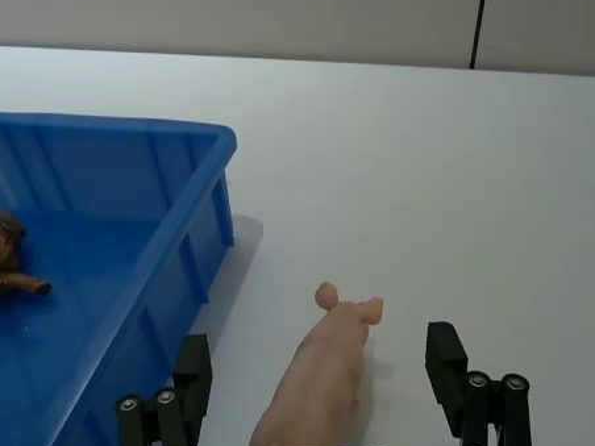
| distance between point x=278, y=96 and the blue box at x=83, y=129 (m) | 0.20 |
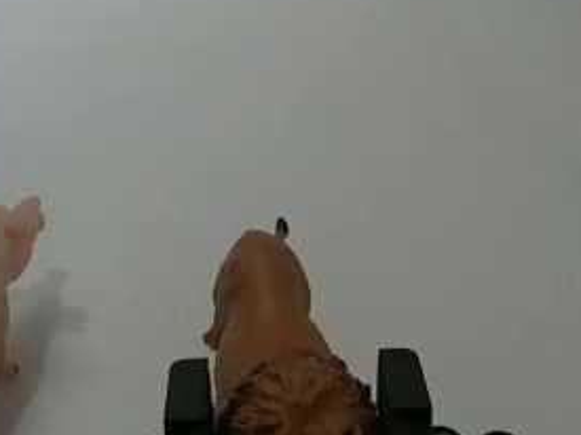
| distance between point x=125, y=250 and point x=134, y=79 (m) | 0.09 |
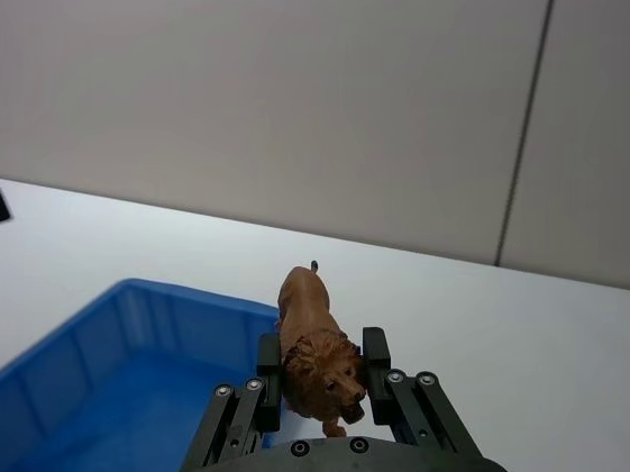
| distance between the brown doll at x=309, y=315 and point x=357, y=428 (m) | 0.20 |
